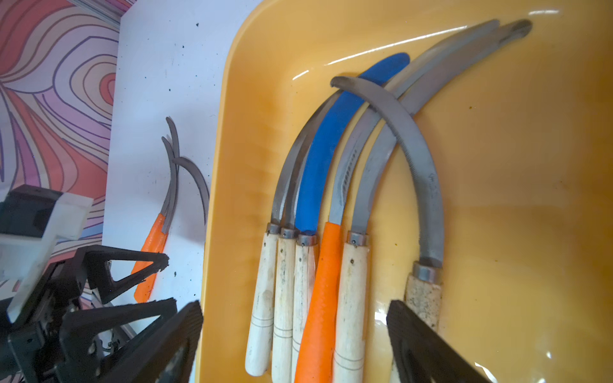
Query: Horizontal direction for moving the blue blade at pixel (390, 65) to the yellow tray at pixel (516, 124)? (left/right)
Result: right
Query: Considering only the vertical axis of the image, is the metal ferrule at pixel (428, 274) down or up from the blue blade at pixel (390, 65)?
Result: down
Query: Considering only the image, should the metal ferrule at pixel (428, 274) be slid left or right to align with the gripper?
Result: left
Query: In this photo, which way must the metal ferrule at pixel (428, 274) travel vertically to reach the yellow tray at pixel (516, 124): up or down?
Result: up
